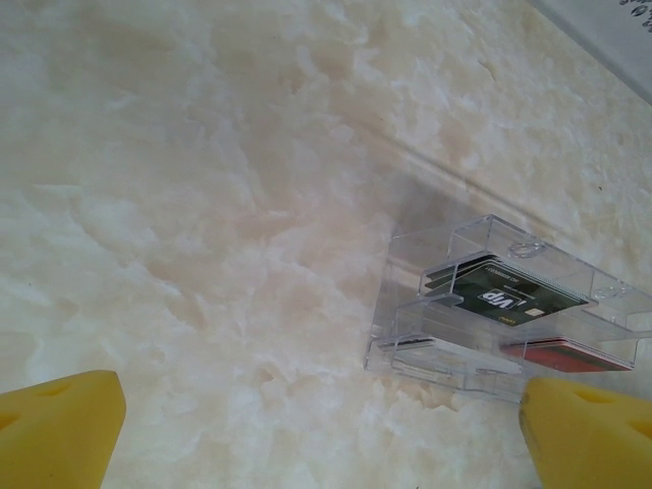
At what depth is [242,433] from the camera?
249 mm

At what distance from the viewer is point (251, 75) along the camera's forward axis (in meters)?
0.280

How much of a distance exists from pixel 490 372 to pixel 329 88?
0.815 feet

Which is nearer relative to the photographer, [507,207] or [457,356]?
[457,356]

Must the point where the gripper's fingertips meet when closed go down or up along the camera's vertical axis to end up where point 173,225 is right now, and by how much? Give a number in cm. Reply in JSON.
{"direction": "up", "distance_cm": 4.8}

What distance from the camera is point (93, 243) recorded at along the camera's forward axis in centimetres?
22.5

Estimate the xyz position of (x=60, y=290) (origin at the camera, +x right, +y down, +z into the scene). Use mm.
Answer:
(-141, 23, 216)

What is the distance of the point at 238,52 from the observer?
0.913ft

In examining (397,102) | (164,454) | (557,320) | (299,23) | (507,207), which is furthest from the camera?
(507,207)

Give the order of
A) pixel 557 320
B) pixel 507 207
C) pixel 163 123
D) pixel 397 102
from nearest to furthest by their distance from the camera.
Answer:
1. pixel 163 123
2. pixel 557 320
3. pixel 397 102
4. pixel 507 207

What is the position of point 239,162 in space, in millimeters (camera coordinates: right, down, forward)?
(-53, -57, 269)

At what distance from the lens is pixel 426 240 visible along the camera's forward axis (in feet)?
1.089

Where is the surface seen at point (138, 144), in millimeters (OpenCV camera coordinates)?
(-110, -63, 242)

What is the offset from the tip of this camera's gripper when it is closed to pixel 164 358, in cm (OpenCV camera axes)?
(-9.2, 3.0, 14.1)

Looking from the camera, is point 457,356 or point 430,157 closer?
point 457,356

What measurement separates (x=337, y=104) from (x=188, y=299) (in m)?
0.182

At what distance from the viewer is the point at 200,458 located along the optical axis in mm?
236

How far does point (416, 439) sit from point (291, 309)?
5.64 inches

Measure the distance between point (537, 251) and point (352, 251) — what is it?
122 mm

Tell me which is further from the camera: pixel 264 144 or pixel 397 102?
pixel 397 102

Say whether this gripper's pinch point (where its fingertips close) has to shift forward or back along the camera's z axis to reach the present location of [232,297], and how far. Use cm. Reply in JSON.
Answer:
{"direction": "forward", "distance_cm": 16.3}

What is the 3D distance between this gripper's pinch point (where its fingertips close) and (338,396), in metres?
0.200

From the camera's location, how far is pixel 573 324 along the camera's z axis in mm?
285

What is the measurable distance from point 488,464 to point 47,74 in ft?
1.382

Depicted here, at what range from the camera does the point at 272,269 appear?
270mm

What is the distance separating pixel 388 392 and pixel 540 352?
12.1 cm

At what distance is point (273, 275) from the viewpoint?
0.887 ft
